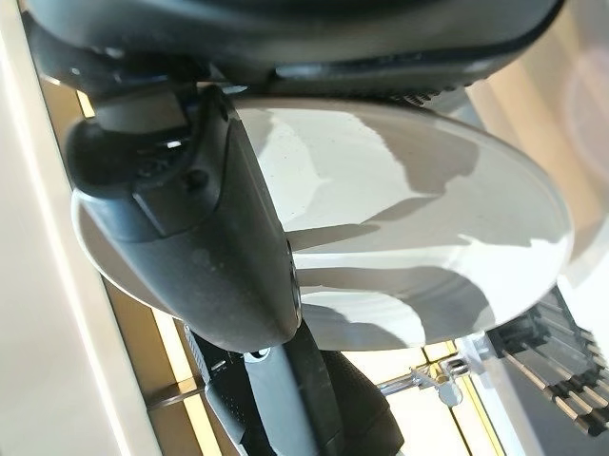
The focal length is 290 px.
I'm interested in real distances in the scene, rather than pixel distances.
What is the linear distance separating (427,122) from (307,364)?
0.081 meters

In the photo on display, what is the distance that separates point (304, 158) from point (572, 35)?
134 mm

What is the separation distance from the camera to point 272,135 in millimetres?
88

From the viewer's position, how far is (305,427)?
0.098m

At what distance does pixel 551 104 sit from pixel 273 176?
14.5 cm

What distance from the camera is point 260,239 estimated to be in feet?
0.208

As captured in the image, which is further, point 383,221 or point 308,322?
point 308,322

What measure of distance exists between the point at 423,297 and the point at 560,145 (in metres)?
0.107

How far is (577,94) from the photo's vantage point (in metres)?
0.132

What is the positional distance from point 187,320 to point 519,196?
117 millimetres

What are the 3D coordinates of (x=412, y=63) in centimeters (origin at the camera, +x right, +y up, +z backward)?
(2.0, 3.2, -5.2)

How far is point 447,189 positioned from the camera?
10.6 centimetres

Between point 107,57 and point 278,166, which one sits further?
point 278,166

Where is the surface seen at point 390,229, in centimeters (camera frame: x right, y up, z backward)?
(3.9, 0.4, -13.0)

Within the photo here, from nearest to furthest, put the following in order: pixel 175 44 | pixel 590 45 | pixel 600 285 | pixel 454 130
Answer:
pixel 175 44 → pixel 454 130 → pixel 590 45 → pixel 600 285

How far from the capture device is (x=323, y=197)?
0.382ft

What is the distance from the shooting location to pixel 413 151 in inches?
3.47

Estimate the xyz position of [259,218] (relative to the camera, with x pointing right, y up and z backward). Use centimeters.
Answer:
(-1.0, 0.4, -6.2)

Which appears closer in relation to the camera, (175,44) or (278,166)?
(175,44)

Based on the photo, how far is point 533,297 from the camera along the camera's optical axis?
138 millimetres

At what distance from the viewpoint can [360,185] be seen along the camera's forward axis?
10.9 cm

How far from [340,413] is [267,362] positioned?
4.9cm

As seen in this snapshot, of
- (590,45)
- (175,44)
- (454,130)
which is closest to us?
(175,44)
